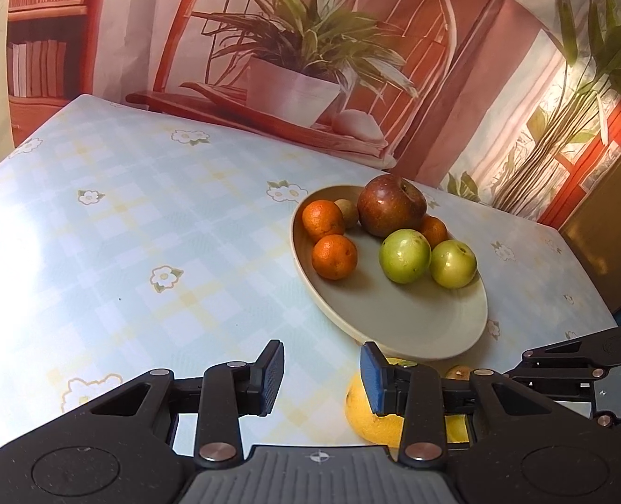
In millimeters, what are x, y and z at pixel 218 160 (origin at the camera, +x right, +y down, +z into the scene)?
(-98, -98, 356)

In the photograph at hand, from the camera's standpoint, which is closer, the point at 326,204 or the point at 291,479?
the point at 291,479

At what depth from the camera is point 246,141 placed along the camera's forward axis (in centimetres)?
40.5

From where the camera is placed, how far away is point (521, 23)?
386mm

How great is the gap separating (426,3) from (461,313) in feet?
1.375

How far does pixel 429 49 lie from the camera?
1.429ft

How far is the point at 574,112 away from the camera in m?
0.495

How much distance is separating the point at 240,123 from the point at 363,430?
0.479m

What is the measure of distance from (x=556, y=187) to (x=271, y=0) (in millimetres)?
675

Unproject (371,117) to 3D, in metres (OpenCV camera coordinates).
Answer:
(0.095, -0.215, 0.521)

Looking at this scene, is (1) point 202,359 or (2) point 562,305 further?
(2) point 562,305

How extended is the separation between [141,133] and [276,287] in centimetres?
24.8

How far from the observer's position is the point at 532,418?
0.059 metres

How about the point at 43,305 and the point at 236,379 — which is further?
the point at 43,305

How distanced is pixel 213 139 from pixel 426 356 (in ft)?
1.054

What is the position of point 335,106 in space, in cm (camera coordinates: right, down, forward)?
(3.8, -22.4, 50.5)

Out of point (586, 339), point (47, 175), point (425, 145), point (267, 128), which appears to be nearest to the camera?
point (586, 339)

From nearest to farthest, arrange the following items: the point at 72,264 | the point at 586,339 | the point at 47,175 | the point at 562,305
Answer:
the point at 586,339
the point at 72,264
the point at 47,175
the point at 562,305

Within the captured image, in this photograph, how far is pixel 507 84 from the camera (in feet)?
1.564

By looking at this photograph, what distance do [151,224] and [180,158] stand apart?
0.343ft

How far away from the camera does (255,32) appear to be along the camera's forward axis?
0.419 m

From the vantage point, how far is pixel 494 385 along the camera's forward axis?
3.36 inches

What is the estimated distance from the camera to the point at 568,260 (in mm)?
518
